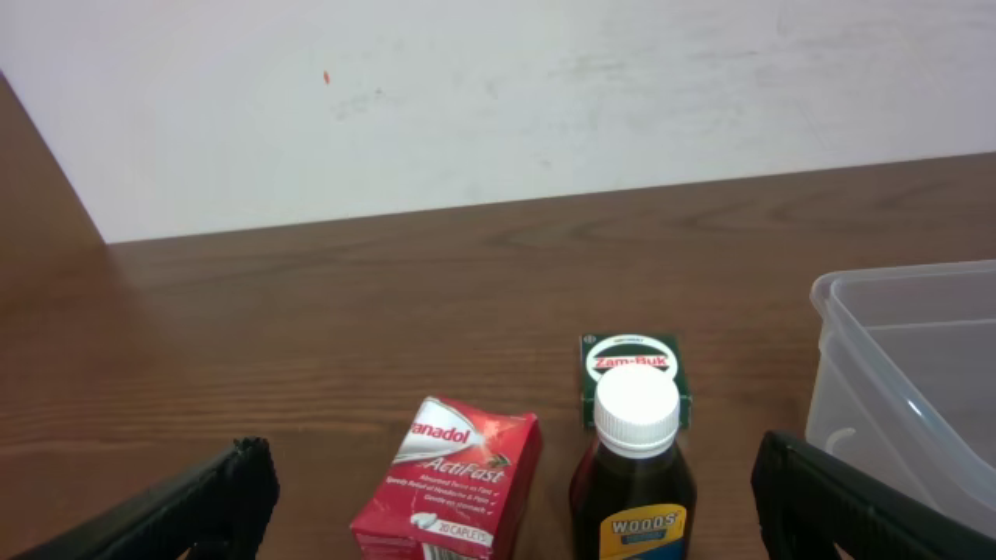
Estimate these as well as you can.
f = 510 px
Compared to the white cap near (638, 409), is the red Panadol box near (444, 511) more to the left or to the right in this photo?
left

To get to the red Panadol box near (444, 511), must the green Zam-Buk box near (610, 350) move right or left in the picture?
left

is the green Zam-Buk box near (610, 350) down or up from the red Panadol box near (444, 511) in the frame
up

Assuming the red Panadol box near (444, 511) stays put, should the white cap near (638, 409) be carried down or up in the picture to reach it?
down

Compared with 1.6 cm, is the white cap near (638, 409) narrower? (yes/no)
no

